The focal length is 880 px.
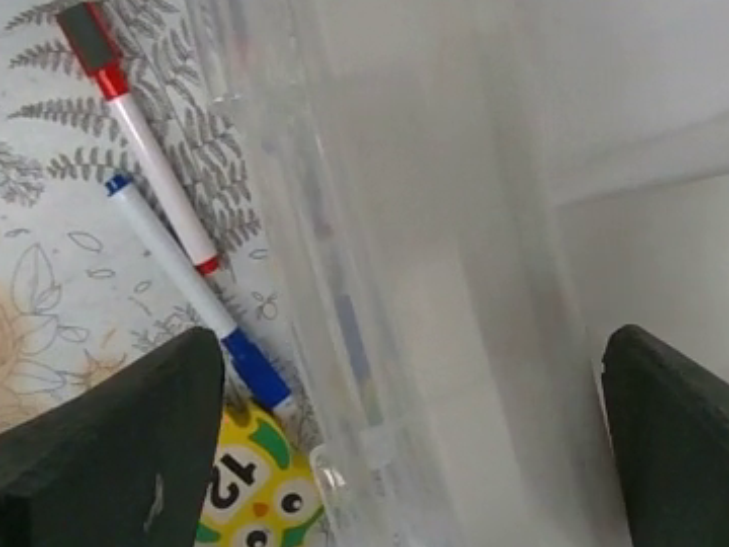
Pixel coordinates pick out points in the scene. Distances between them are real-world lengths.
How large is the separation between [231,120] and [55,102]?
0.062 metres

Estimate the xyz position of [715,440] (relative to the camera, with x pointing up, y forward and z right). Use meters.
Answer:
(-0.018, 0.092, 0.038)

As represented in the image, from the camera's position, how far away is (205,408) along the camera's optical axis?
0.455 ft

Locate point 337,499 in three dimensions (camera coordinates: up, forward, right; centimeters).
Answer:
(-9.0, 35.6, -1.0)

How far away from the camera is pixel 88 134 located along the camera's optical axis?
1.052 feet

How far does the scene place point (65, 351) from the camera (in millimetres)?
330

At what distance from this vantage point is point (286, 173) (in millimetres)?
337

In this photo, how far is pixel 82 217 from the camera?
0.325 meters

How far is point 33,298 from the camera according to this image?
0.325m

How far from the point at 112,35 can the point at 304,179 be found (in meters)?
0.087

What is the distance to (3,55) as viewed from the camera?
1.016 feet

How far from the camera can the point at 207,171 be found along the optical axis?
0.333 m

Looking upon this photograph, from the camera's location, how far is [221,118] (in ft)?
1.087

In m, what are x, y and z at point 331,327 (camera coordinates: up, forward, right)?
(-0.021, 0.355, -0.013)
